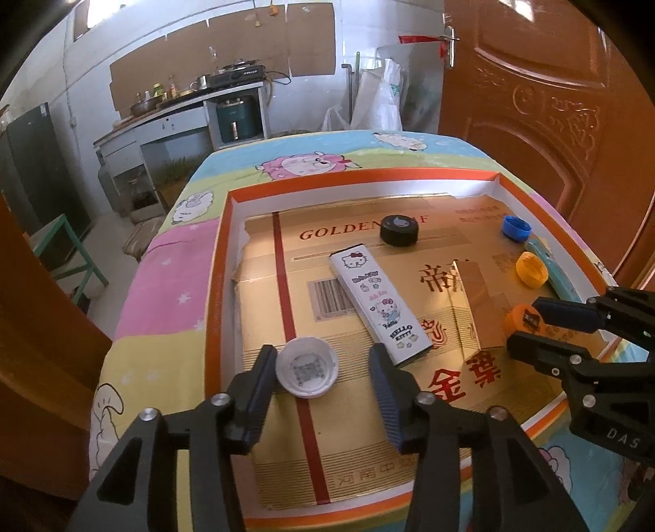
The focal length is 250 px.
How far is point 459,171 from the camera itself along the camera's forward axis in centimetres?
21.8

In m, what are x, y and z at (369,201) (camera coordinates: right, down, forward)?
(0.041, -0.079, 0.225)

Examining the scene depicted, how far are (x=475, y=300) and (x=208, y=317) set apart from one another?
0.466 ft

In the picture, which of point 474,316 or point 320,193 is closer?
point 474,316

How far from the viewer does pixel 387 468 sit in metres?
0.091

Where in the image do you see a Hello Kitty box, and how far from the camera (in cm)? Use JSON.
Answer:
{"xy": [379, 303], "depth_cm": 13.3}

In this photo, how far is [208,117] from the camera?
1.082 meters

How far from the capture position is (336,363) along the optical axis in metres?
0.116

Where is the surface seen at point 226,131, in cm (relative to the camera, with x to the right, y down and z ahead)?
(-60.9, -95.5, 125.4)

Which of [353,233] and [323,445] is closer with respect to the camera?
[323,445]

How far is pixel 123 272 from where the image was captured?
1.136m

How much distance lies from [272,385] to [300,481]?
0.049 meters

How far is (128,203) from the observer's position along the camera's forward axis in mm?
1369

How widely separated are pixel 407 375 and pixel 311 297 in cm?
7.7

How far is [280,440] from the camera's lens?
0.334ft

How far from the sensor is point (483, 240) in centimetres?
18.1

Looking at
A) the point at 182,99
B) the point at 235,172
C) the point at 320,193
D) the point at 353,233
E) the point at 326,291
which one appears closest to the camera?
the point at 326,291

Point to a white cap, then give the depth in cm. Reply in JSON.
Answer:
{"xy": [306, 372], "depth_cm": 11.8}

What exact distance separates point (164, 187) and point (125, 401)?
1.733 metres
